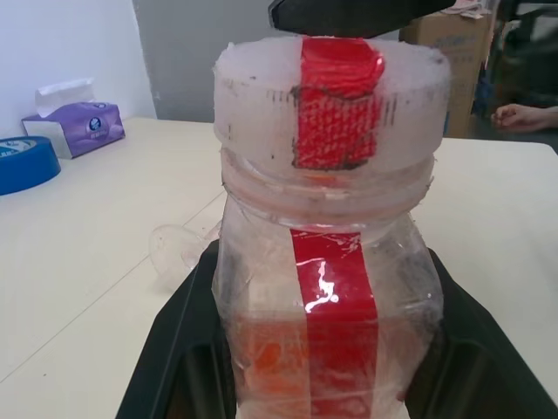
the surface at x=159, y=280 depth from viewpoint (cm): 28.1
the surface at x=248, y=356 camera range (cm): 6.2
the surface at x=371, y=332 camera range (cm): 5.8
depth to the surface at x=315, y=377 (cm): 6.2
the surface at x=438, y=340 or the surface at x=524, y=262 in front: surface at x=438, y=340
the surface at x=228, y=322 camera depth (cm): 6.1
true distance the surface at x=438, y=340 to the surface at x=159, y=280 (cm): 25.7
